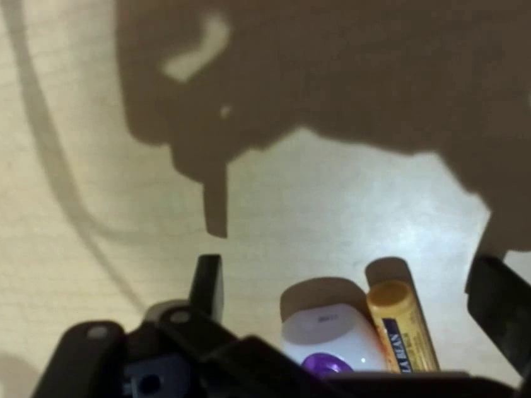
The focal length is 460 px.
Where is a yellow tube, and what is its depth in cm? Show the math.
Pixel: (393, 304)
Edge pixels: (379, 336), (424, 321)
Apparent size = sqrt((424 - 379)^2 + (336 - 321)^2) = 47 px
Physical size ≈ 1.6 cm
Depth = focal length * physical size / apparent size = 460 * 1.6 / 47 = 15.7 cm
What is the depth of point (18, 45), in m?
0.151
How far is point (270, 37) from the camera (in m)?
0.134
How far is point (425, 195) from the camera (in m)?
0.149
